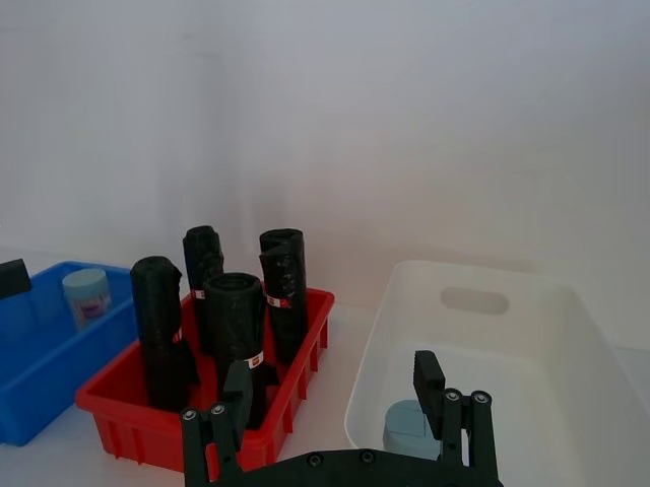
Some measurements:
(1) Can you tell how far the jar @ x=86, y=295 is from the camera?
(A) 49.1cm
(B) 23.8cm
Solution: (A)
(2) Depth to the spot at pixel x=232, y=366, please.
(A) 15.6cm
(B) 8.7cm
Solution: (A)
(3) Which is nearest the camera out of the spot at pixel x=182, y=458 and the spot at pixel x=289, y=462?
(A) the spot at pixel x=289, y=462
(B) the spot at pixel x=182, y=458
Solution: (A)
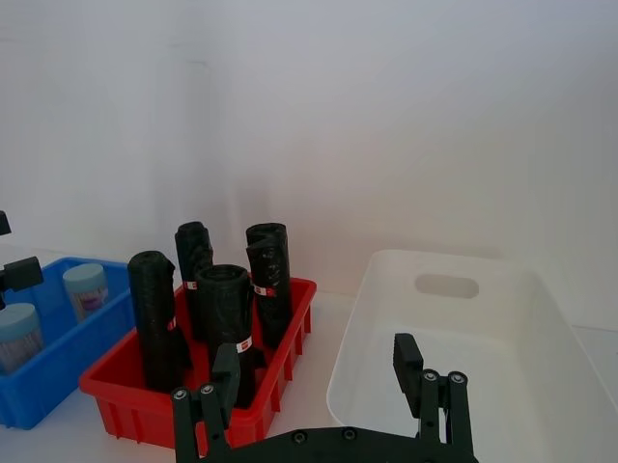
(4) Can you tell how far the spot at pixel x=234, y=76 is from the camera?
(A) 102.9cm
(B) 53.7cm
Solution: (B)
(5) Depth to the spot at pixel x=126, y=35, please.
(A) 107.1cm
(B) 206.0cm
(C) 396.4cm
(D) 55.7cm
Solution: (D)
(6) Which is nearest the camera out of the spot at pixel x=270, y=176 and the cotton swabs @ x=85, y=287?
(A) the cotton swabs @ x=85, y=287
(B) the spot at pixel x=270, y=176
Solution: (A)
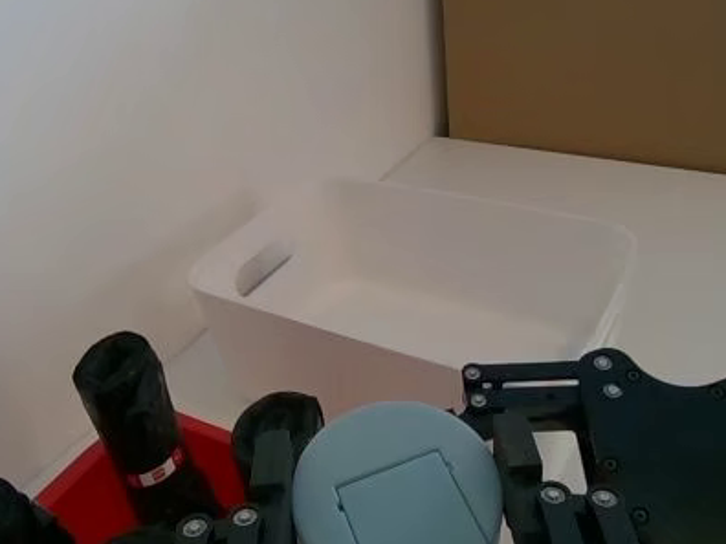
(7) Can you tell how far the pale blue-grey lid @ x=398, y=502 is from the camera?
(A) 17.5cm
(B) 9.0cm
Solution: (A)
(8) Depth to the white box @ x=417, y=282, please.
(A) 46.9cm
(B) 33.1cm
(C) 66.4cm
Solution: (C)
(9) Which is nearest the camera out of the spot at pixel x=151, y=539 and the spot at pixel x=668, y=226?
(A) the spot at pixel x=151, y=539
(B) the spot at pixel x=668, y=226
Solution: (A)
